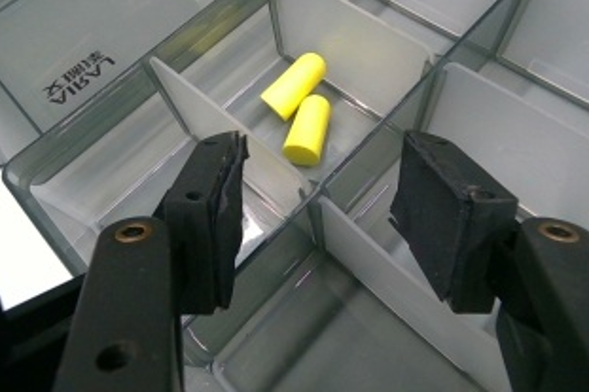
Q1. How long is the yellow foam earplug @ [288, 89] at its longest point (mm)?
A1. 24 millimetres

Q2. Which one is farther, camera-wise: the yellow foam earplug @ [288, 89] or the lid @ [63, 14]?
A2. the lid

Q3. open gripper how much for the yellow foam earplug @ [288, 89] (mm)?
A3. 10 millimetres

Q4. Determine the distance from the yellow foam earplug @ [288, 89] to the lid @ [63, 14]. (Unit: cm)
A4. 13 centimetres

